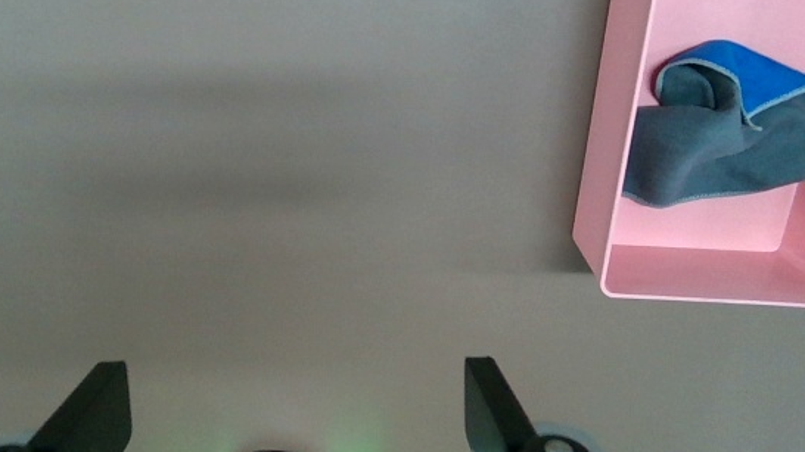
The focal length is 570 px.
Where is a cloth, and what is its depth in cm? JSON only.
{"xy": [717, 121], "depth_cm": 51.7}
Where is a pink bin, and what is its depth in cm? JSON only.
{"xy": [599, 187], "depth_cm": 53.5}
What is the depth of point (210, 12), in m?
0.56
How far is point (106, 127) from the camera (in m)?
0.60
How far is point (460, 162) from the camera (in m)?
0.59
